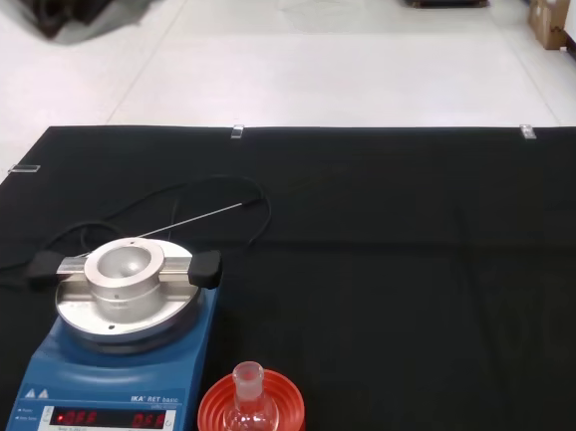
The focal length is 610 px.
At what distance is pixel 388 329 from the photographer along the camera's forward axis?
2.206 ft

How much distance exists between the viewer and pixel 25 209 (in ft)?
2.889

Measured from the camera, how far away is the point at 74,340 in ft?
1.929

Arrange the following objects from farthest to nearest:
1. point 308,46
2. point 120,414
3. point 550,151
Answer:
point 308,46
point 550,151
point 120,414

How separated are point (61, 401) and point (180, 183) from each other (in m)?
0.436

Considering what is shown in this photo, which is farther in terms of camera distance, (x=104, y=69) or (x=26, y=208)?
(x=104, y=69)

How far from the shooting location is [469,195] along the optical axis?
0.876 m

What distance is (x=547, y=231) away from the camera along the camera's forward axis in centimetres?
80.5

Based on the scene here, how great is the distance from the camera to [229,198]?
890mm

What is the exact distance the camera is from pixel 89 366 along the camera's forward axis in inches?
22.35

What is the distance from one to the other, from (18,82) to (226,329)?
2.586 metres

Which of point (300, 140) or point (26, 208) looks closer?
point (26, 208)

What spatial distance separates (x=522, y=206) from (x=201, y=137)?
523 mm

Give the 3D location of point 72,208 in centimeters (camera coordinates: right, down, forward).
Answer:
(-30.9, -1.0, 88.0)

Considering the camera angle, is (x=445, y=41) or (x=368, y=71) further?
(x=445, y=41)

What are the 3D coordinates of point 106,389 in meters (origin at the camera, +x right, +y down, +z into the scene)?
(-0.163, 0.157, 0.552)

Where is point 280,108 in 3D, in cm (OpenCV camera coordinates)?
(-3.2, -45.6, 259.5)

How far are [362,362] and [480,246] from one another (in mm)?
253

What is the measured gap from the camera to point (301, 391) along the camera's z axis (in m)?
0.611

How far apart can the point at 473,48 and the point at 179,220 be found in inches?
104.62

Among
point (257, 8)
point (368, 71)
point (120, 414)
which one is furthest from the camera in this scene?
point (257, 8)

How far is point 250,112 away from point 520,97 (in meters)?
1.175

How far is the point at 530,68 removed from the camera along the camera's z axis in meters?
2.907
